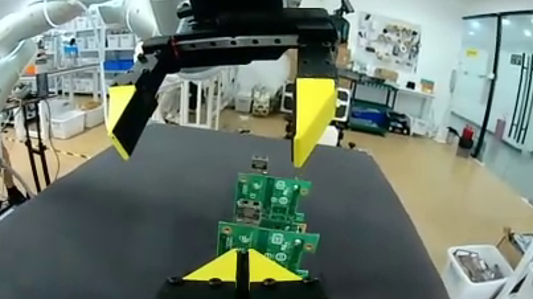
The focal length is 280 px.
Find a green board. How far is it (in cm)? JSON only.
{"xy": [285, 246], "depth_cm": 17.5}
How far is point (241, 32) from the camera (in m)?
0.178
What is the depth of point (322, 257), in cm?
35.7
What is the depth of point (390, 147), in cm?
328.9
